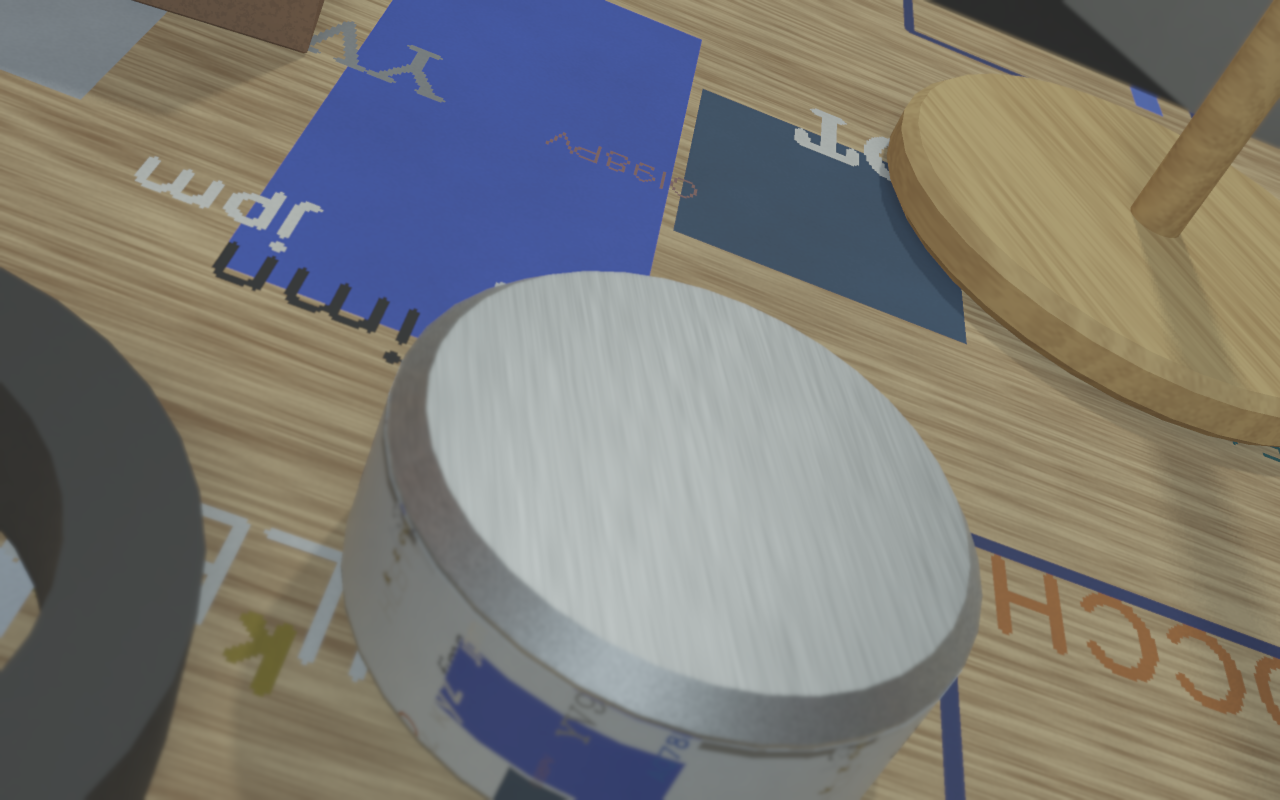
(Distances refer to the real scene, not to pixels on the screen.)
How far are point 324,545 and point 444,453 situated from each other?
0.127ft

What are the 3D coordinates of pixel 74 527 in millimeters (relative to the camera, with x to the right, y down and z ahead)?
(-63, 14, 160)

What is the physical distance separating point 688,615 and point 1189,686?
0.401 feet

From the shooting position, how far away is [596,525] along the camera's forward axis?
0.568 ft

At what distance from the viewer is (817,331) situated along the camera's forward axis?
0.948 feet

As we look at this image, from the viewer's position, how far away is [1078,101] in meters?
0.396

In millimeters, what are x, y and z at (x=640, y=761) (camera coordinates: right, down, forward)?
(0, 42, 164)

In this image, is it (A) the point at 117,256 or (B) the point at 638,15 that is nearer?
(A) the point at 117,256

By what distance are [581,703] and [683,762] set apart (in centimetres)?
1.4

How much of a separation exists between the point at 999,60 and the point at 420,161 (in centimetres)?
22.5

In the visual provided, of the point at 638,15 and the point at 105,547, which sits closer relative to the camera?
the point at 105,547

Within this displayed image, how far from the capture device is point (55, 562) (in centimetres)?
16.6

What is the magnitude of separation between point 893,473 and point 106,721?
10.9cm

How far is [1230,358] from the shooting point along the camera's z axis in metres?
0.313

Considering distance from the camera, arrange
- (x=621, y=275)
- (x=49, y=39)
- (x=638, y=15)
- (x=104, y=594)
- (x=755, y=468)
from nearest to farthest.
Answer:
(x=104, y=594)
(x=755, y=468)
(x=621, y=275)
(x=49, y=39)
(x=638, y=15)

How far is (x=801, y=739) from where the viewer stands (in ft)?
0.539

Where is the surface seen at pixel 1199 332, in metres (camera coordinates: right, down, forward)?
(0.124, -0.015, 0.317)

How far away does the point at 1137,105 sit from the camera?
0.452 meters

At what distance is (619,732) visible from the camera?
0.162 meters

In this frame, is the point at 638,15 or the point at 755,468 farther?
the point at 638,15

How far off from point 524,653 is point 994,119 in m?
0.251

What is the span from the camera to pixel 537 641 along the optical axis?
16.0cm

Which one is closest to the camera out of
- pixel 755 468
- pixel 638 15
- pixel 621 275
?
pixel 755 468
